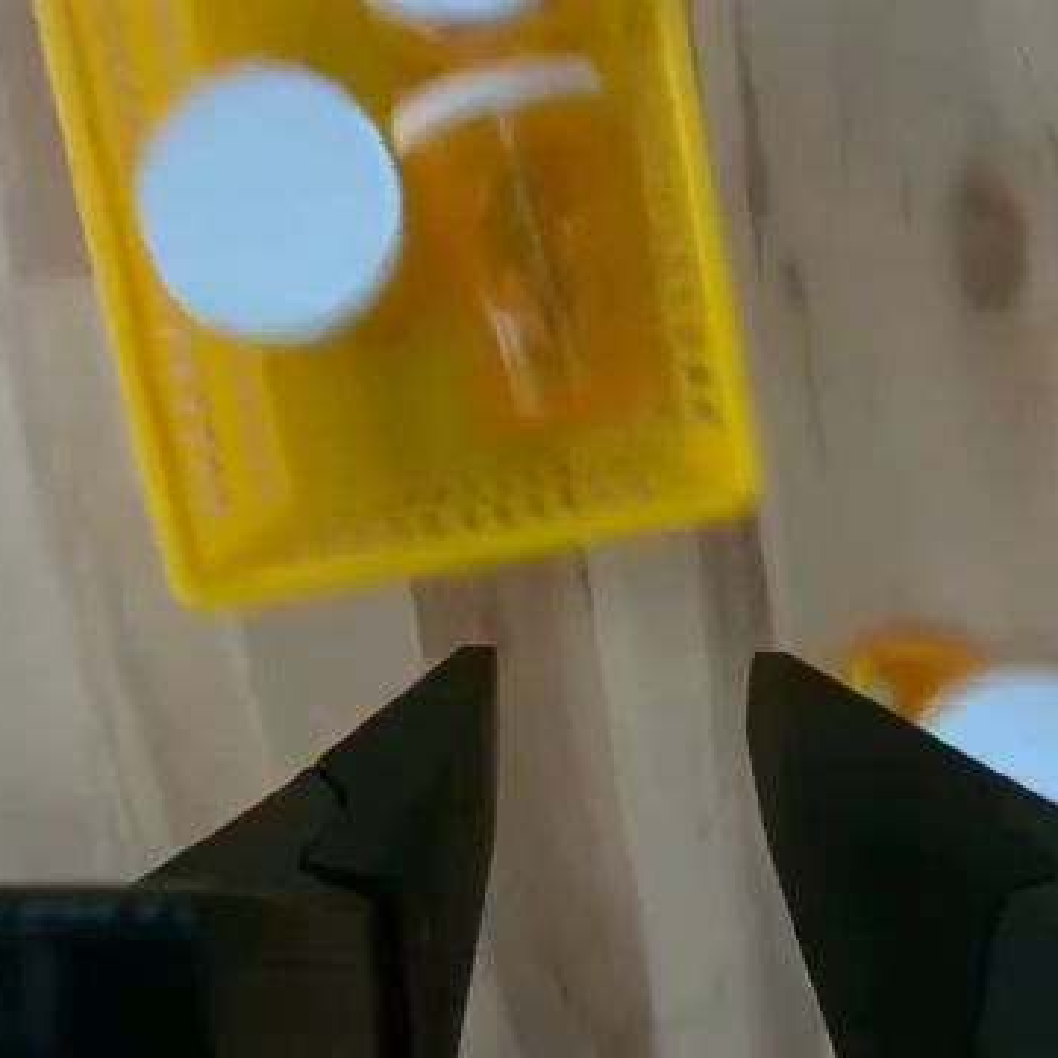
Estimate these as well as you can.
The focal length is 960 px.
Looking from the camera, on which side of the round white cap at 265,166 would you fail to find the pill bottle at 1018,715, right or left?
left

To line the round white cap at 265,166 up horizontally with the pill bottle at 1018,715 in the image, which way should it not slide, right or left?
left

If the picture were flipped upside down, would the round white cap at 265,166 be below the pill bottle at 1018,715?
yes

